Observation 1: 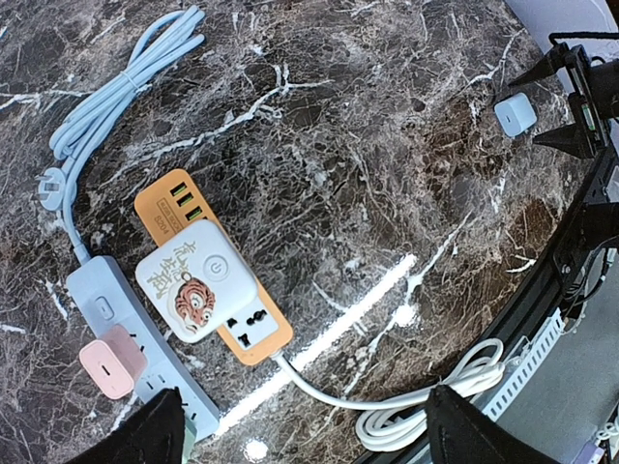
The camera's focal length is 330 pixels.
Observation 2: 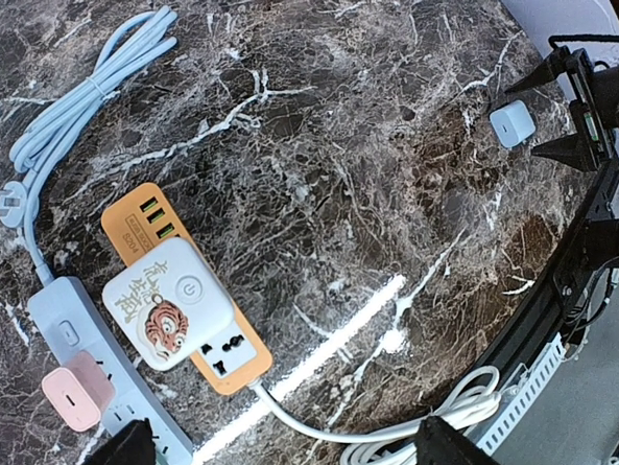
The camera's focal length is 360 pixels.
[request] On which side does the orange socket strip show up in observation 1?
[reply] left
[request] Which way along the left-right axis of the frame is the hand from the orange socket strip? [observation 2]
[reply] right
